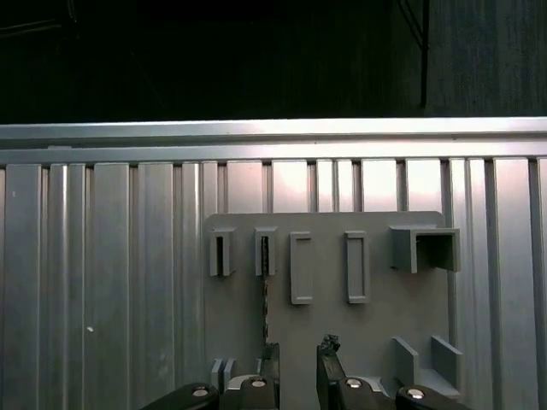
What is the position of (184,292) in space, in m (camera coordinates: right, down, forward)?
(-0.077, 0.073, 0.297)

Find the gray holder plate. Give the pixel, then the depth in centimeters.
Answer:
(376, 320), 29.1 centimeters

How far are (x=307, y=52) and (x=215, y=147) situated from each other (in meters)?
0.94

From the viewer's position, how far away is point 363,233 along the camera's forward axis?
282 mm

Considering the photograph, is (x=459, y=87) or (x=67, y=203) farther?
(x=459, y=87)

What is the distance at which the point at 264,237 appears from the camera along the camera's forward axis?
27.2 centimetres

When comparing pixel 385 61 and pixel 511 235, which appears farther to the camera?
pixel 385 61

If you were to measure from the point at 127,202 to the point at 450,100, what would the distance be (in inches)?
44.06

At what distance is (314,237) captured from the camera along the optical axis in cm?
29.1

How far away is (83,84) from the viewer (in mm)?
1118

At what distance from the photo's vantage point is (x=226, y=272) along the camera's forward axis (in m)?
0.27

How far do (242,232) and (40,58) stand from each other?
1.24 meters

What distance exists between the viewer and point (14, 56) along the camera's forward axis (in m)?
1.13

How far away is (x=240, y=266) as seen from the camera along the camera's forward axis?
0.958 feet

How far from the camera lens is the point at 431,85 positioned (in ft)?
3.60

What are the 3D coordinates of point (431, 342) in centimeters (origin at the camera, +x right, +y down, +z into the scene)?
(13.7, 11.5, 29.0)

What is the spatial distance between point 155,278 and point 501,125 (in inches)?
13.32
